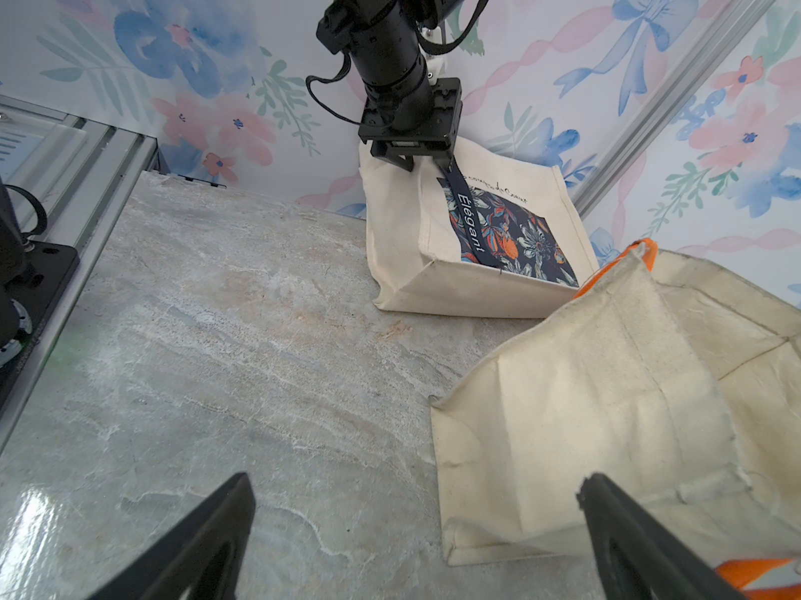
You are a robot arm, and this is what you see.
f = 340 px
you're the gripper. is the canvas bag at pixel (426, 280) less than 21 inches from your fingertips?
yes

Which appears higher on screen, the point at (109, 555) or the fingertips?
the fingertips

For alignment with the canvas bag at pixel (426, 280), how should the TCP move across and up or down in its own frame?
left: 0.2 inches, then down: 2.6 inches

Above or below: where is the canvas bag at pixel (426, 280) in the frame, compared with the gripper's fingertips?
above

